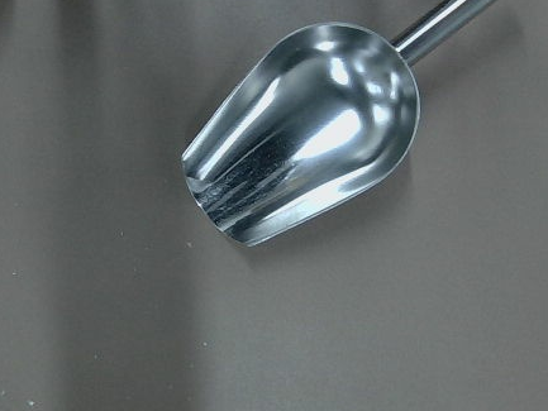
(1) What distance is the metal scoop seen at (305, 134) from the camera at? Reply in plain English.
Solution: In this image, the depth of the metal scoop seen at (305, 134) is roughly 35.1 centimetres.
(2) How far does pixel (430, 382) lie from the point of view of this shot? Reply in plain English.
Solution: The depth of pixel (430, 382) is 36.7 centimetres.
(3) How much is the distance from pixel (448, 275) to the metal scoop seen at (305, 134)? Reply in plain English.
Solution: The straight-line distance between pixel (448, 275) and the metal scoop seen at (305, 134) is 12.2 centimetres.
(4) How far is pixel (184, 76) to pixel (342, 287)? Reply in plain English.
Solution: distance from pixel (184, 76) to pixel (342, 287) is roughly 16.5 centimetres
